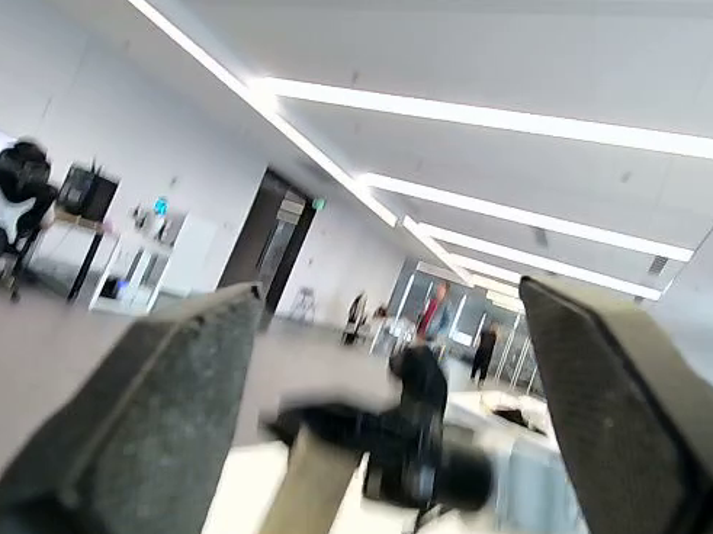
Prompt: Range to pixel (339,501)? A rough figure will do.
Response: Roughly 26 centimeters

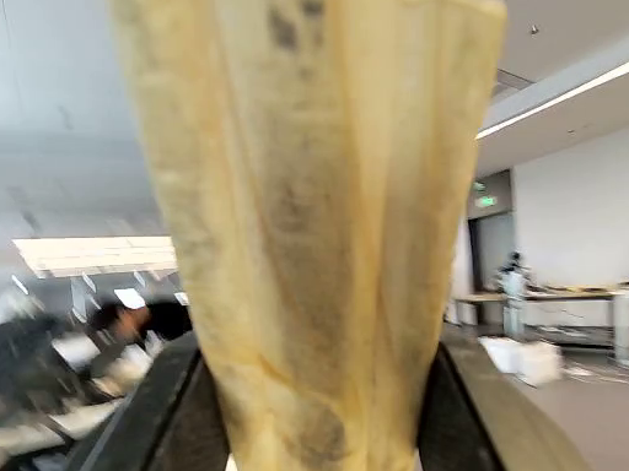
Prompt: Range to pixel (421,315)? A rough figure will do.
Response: Roughly 6 centimeters

